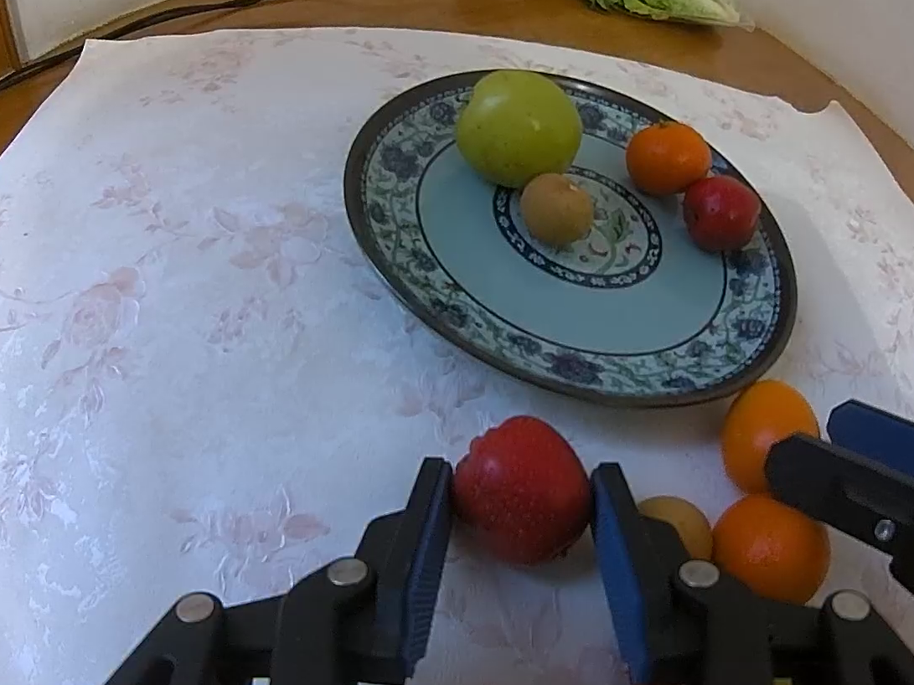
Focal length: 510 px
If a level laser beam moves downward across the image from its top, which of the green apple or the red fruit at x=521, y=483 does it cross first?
the green apple
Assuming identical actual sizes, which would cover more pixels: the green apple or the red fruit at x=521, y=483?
the red fruit
